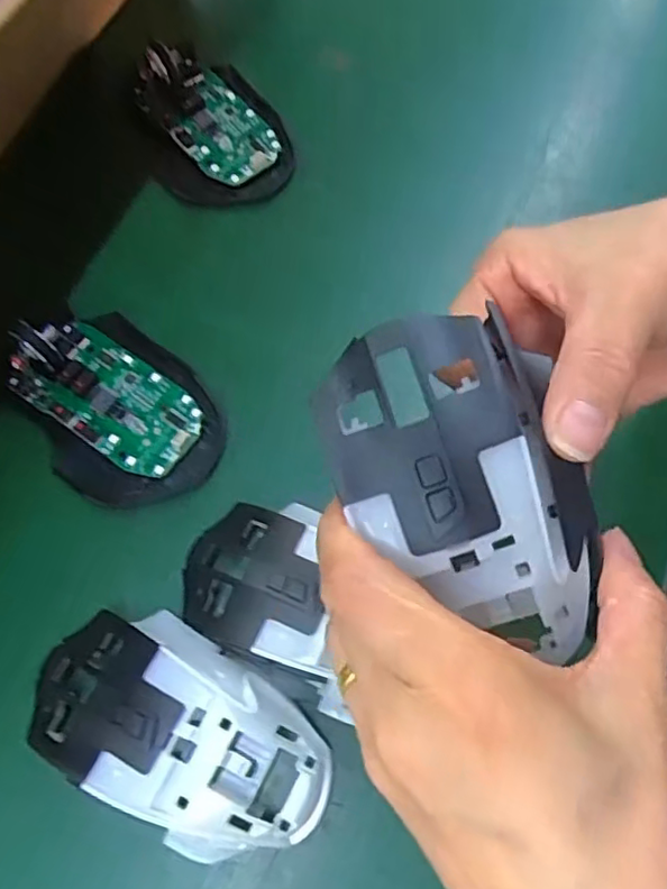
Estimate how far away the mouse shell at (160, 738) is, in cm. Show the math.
Edge pixels: (52, 649), (314, 831)
Actual size ~ 11.9 cm
Apparent size = sqrt((314 - 52)**2 + (831 - 649)**2) = 319 px
Focal length ~ 690 px
Distance = focal length * actual size / apparent size = 690 * 11.9 / 319 = 25.7 cm
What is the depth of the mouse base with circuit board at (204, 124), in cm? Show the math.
Edge pixels: (186, 46), (186, 202)
Actual size ~ 8.5 cm
Apparent size = 202 - 46 = 156 px
Distance = focal length * actual size / apparent size = 690 * 8.5 / 156 = 37.6 cm
